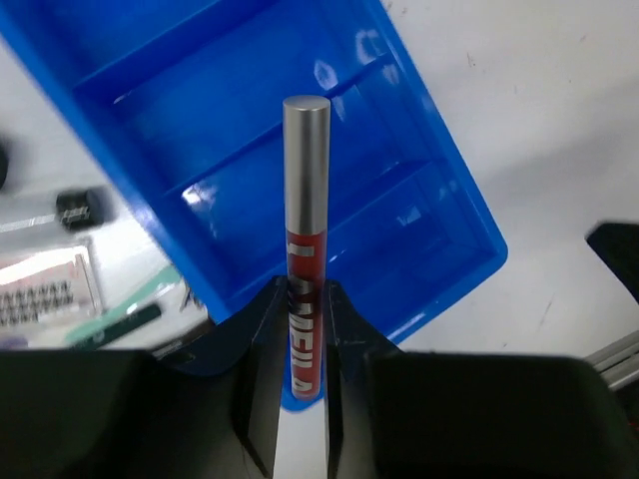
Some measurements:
(1) What's nearer the camera in this picture, the spot at pixel 469,163 or the spot at pixel 250,137?
Solution: The spot at pixel 250,137
(2) Find the depth of the spot at pixel 451,251.
Solution: 332 mm
(3) Determine whether the spot at pixel 214,105 is located at a distance greater than 600 mm from the camera. True or false?
Solution: False
(4) what depth is the spot at pixel 73,244 at
Solution: 301 mm
(5) Say the depth of the spot at pixel 414,206.
Solution: 351 mm
(6) What is the direct line distance between the spot at pixel 214,105 and the spot at pixel 263,144?
Solution: 47 mm
(7) Where along the depth axis is the spot at pixel 263,144, counting from the camera?
Solution: 315 mm
(8) Measure how far the spot at pixel 451,251 and the spot at pixel 414,206 are from each other.
Solution: 52 mm
